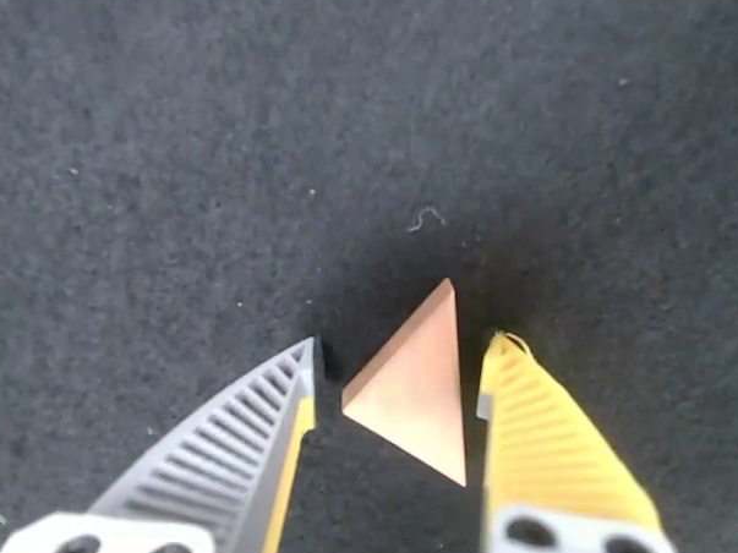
What distance is there between the small pale wooden triangle @ 414,381 and the spot at 586,67 (centimeters)? No need to be exact.
Approximately 8 centimeters
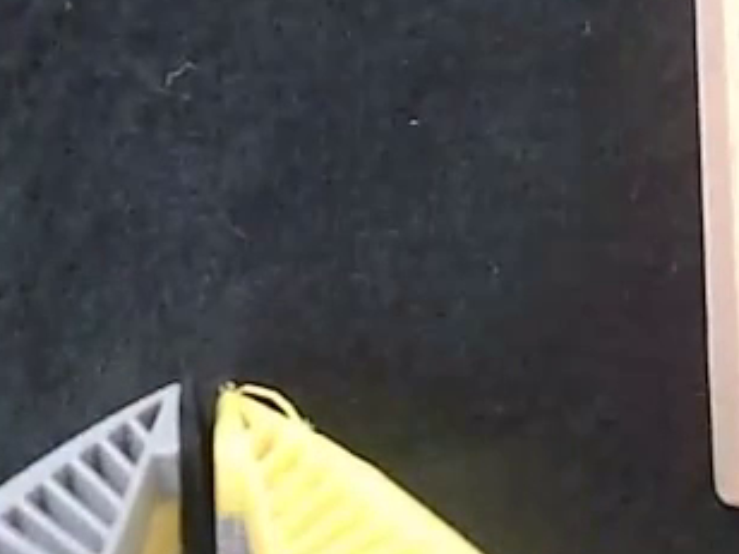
What distance is there between the spot at 629,452 and the spot at 171,200 (centimeters)? No need to be exact.
Approximately 7 centimeters
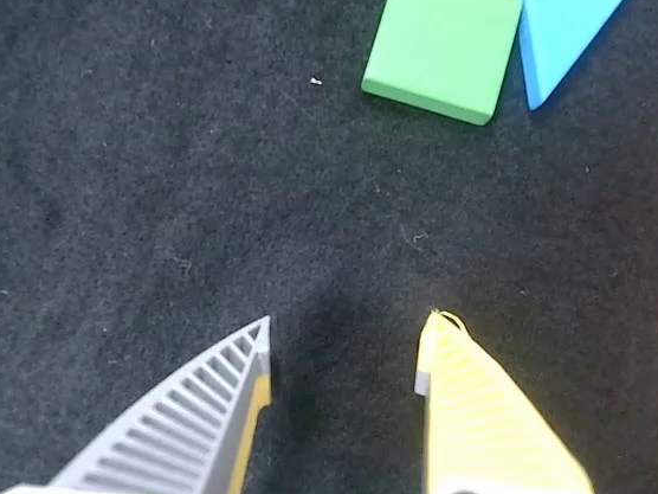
What distance is there between the blue triangle @ 568,26 and the green square @ 443,44 (centimeters)? No need to be exact.
Approximately 4 centimeters
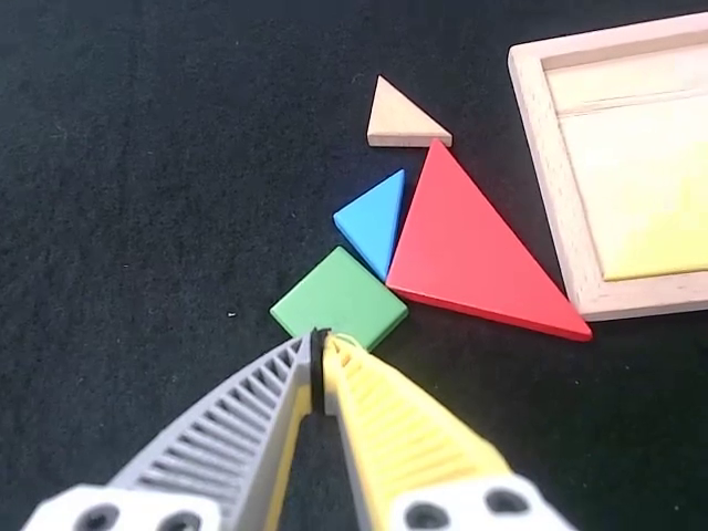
What distance is there between the blue triangle @ 375,220 and the green square @ 341,301 (centimeters)? No need to be exact.
Approximately 3 centimeters
